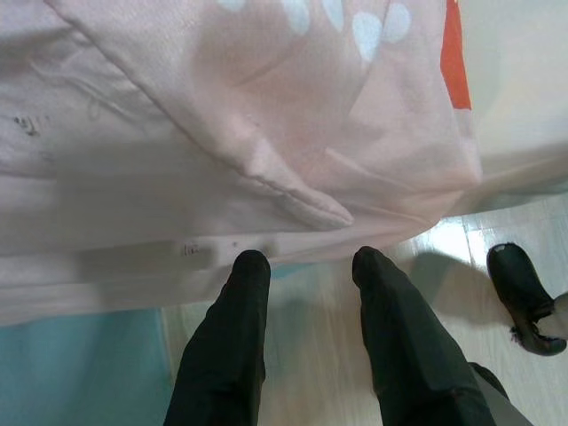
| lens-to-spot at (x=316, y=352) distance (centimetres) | 63.3 |
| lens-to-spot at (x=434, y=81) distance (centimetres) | 14.5 |
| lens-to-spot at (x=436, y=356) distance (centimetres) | 6.5 |
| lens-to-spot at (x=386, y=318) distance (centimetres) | 7.7 |
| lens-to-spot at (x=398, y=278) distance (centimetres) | 8.5 |
